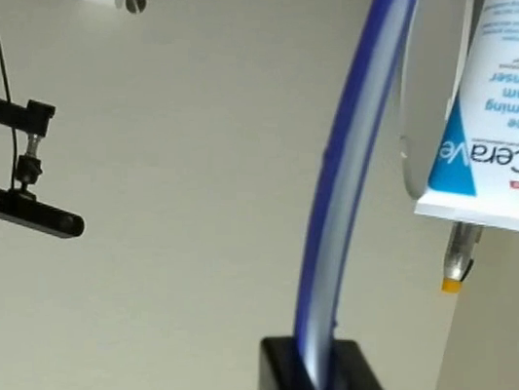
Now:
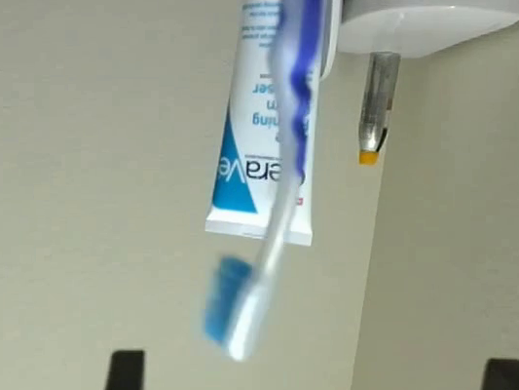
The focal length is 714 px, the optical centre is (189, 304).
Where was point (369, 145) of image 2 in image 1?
[454, 274]
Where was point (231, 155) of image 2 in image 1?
[456, 139]
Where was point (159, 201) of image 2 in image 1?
[232, 302]
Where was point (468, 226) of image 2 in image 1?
out of view
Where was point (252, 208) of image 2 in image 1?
[472, 191]
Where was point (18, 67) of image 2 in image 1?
[118, 160]
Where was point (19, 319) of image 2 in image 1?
out of view
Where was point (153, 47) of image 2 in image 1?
[248, 159]
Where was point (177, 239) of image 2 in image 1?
[244, 342]
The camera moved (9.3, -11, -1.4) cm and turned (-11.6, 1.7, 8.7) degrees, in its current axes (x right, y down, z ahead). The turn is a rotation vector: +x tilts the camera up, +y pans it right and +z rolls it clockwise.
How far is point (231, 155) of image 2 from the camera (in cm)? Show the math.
Same point in image 1: (456, 139)
Lens distortion: small
Without the rotation = (456, 139) rotated by (11.6, -1.7, -8.7) degrees = (410, -61)
Disparity in y = -61 - 155 = -216 px
Pixels from centre = -61 - 304 = -365 px
Depth = (focal length * move down - pixels from centre * move ahead) / disparity = (714 * (-11) - (-365) * (-1.4)) / (-216) = (-7854 - 511) / (-216) = -8365 / (-216) = 38.7 cm
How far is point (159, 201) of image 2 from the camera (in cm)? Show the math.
Same point in image 1: (232, 302)
Lens distortion: small
Without the rotation = (232, 302) rotated by (11.6, -1.7, -8.7) degrees = (200, 151)
Disparity in y = 151 - 201 = -50 px
Pixels from centre = 151 - 304 = -153 px
Depth = (focal length * move down - pixels from centre * move ahead) / disparity = (714 * (-11) - (-153) * (-1.4)) / (-50) = (-7854 - 214.2) / (-50) = -8068.2 / (-50) = 161.4 cm
